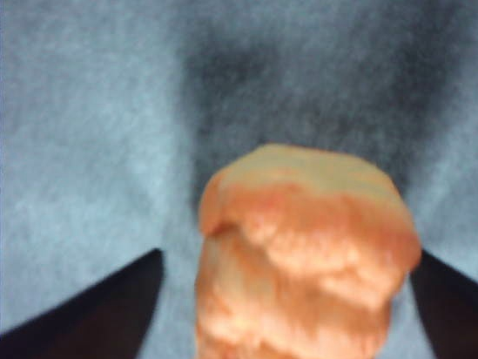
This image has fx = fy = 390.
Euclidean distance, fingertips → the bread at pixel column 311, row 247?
Approximately 34 millimetres.

